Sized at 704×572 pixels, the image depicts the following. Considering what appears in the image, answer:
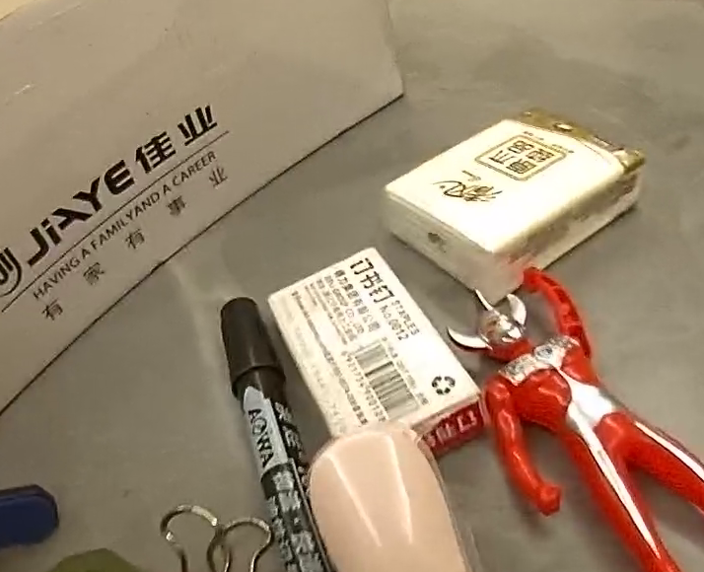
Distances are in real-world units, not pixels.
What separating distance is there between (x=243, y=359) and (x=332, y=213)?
0.085 meters

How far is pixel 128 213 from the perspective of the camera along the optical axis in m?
0.220

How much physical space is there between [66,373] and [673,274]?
0.218 metres

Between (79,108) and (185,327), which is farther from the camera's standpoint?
(185,327)

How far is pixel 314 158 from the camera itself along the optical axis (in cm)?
27.2

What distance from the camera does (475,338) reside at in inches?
6.44

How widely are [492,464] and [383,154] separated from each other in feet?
0.513

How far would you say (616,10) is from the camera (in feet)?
1.149

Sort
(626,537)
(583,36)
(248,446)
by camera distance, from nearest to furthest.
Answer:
(626,537) < (248,446) < (583,36)

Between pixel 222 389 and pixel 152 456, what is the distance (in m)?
0.030

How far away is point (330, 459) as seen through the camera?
0.349 ft

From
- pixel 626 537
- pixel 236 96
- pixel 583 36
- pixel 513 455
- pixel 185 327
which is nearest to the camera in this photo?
pixel 626 537

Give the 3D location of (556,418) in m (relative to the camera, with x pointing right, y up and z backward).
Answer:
(0.048, -0.030, -0.135)

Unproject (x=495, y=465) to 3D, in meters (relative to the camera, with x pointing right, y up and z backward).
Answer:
(0.036, -0.045, -0.145)

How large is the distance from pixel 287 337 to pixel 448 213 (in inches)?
2.36

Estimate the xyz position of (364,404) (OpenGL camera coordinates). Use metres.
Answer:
(0.003, -0.029, -0.149)

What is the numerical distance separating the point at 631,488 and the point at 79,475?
0.535 feet

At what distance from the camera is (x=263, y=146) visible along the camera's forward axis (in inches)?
9.95

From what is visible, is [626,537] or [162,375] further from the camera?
[162,375]

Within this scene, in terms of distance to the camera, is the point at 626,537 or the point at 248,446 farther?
the point at 248,446

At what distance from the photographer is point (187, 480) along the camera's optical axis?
16.5 cm

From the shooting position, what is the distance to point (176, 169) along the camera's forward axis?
0.746 feet

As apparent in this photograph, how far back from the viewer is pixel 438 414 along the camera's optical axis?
0.142m
